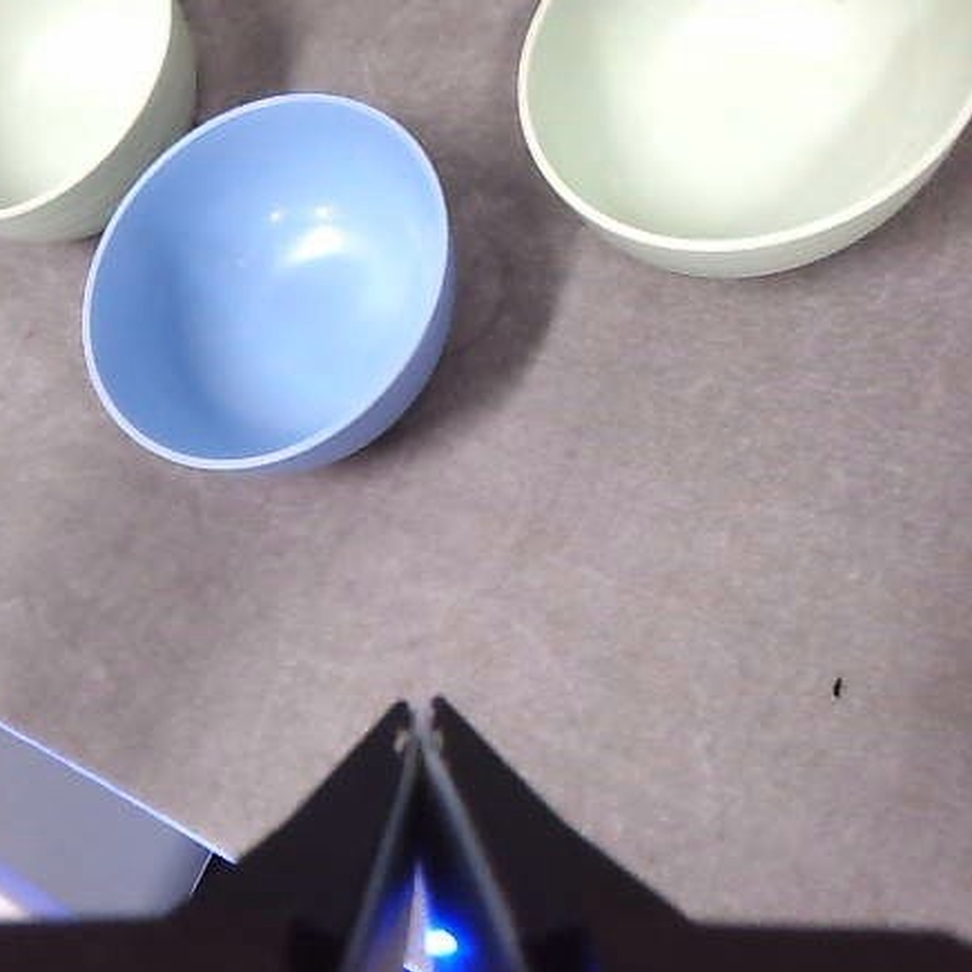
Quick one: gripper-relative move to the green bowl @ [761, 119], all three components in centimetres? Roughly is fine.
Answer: 12 cm right / 8 cm up / 26 cm forward
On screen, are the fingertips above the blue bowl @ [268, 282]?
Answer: no
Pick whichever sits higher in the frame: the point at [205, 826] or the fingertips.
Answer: the fingertips
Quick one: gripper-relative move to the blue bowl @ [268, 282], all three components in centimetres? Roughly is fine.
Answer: 6 cm left / 2 cm up / 29 cm forward
